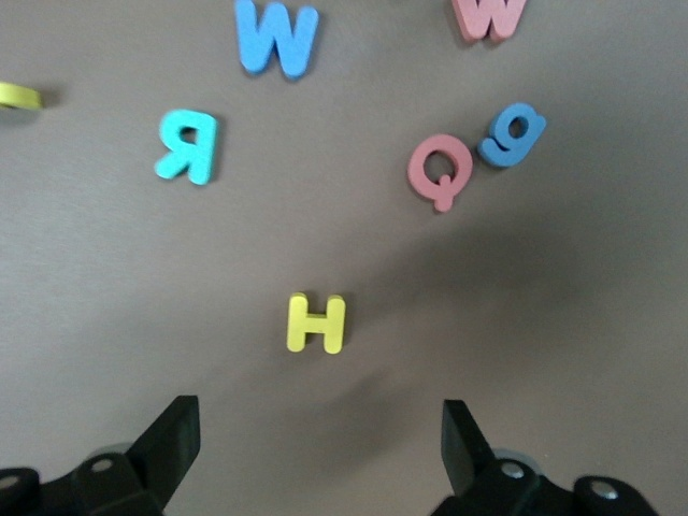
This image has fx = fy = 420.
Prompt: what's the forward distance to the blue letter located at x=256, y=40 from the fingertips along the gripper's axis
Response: Approx. 4.5 cm

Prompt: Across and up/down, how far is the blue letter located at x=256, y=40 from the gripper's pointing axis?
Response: 3.2 cm to the left and 16.3 cm up

